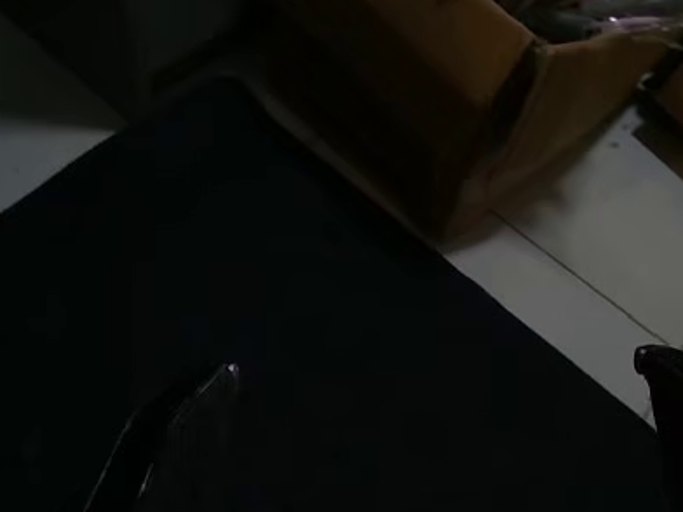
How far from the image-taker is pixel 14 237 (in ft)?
2.822

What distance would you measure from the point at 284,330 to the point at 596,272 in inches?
17.16

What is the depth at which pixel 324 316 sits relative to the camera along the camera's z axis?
2.824 ft

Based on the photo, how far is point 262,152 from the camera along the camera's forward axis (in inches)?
38.19

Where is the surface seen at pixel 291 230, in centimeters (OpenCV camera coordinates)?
(-6.3, -3.3, 91.4)

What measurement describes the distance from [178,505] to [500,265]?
2.899 ft

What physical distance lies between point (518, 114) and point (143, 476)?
703mm

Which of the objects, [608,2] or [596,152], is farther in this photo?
[596,152]

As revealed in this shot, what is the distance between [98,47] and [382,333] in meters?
0.500

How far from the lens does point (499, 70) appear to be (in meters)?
0.672

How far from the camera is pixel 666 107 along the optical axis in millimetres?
1039

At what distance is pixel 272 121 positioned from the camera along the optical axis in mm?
999

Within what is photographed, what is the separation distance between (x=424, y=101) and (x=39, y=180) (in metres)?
0.496

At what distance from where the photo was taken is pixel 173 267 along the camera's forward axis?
86.4cm

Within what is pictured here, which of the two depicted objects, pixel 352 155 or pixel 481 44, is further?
pixel 352 155

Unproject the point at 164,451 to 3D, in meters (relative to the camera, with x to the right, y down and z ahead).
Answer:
(-0.021, 0.024, 0.087)

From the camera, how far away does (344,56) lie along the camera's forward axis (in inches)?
33.01

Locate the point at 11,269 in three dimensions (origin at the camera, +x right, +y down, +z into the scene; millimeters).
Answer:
(-384, 14, 842)

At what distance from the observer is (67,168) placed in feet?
2.987

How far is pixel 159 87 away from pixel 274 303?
324mm

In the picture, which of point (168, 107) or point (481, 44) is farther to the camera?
point (168, 107)
